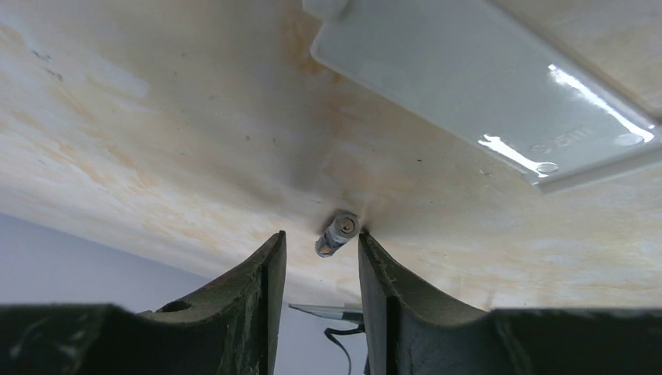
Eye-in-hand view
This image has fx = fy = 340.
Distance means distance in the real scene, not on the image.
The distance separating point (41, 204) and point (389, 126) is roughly 14.9in.
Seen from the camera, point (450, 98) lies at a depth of 2.5in.
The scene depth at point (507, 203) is 3.6in.
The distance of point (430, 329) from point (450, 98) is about 1.6in.
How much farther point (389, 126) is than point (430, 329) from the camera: 1.2in.
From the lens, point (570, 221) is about 3.6in away.
